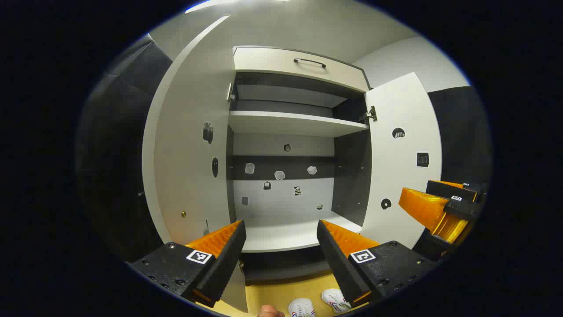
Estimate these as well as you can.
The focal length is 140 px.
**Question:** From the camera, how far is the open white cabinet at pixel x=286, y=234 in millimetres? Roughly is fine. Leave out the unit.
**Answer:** 409

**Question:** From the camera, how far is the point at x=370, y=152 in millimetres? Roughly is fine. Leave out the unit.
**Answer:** 386

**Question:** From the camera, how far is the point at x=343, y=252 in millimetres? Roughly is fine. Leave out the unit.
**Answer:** 70

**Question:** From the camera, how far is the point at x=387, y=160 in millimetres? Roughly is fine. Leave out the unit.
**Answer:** 313

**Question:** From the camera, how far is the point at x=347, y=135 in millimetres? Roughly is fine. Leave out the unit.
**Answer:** 509

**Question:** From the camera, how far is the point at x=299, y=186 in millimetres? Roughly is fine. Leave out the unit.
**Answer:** 581

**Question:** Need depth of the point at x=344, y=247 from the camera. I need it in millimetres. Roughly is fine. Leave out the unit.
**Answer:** 76

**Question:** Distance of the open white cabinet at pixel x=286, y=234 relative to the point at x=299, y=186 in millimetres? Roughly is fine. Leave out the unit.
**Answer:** 236

